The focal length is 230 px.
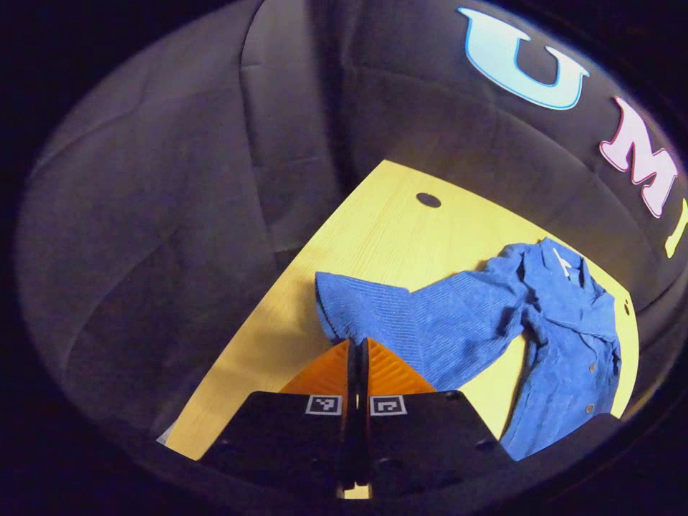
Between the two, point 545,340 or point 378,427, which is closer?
point 378,427

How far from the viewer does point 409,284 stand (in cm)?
27.0

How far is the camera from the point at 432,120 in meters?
0.397

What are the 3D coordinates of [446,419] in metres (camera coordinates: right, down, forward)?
(0.033, 0.061, 0.052)

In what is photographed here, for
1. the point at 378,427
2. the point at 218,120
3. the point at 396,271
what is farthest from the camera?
the point at 218,120

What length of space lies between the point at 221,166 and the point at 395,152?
433mm

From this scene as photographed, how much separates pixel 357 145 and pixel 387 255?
0.408 meters

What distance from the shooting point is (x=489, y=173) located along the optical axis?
1.417ft

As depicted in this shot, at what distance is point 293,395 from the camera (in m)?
0.073

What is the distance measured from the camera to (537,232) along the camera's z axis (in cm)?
43.4

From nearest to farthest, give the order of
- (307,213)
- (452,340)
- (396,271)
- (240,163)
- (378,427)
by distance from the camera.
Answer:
(378,427) < (452,340) < (396,271) < (240,163) < (307,213)

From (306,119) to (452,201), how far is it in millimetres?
439

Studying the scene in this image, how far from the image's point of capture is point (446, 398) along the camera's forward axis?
65mm

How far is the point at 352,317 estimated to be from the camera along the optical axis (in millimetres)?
171

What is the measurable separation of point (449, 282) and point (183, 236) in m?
0.566

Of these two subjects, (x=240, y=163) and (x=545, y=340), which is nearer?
(x=545, y=340)

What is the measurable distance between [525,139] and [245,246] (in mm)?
805

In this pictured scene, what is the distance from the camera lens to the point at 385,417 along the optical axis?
0.193 ft

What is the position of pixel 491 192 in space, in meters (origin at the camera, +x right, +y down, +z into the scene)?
(0.368, -0.192, 0.470)

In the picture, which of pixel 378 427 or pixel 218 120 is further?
pixel 218 120

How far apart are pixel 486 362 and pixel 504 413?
9.4 centimetres

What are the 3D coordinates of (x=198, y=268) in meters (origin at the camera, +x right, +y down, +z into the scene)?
(-0.390, 0.029, 0.526)

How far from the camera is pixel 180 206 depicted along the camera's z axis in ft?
1.372
